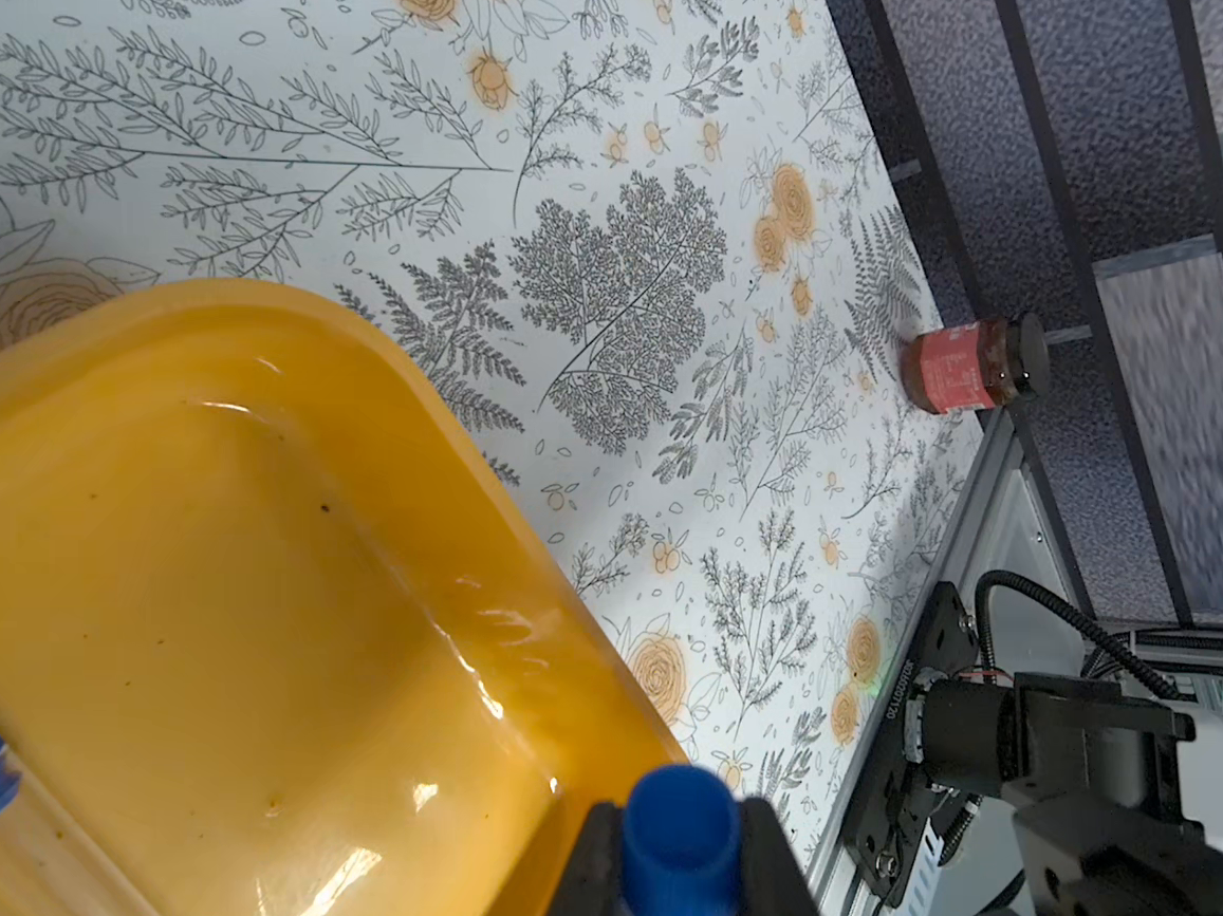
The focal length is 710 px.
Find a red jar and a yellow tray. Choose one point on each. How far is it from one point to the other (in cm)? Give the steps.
Red jar: at (971, 366), depth ≈ 47.7 cm
Yellow tray: at (183, 542), depth ≈ 19.7 cm
Offset across the image ≈ 34.3 cm
Depth offset = 47.7 - 19.7 = 28.0 cm
Straight-line distance = √(offset across the image² + depth offset²) = √(34.3² + 28.0²) = 44.3 cm
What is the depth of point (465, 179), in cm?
27.7
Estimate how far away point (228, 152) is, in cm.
21.9
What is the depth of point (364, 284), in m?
0.24
